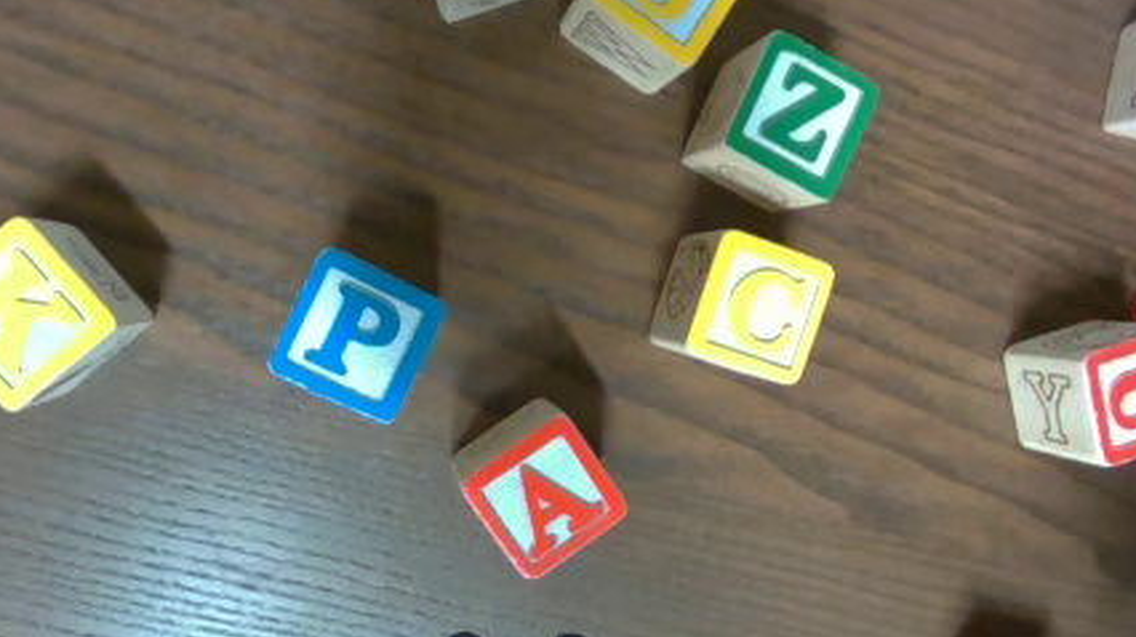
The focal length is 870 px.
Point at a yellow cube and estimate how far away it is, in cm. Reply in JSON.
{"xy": [748, 291], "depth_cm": 20.1}
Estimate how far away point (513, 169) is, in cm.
22.1
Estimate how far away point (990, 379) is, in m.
0.245
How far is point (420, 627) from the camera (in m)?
0.229
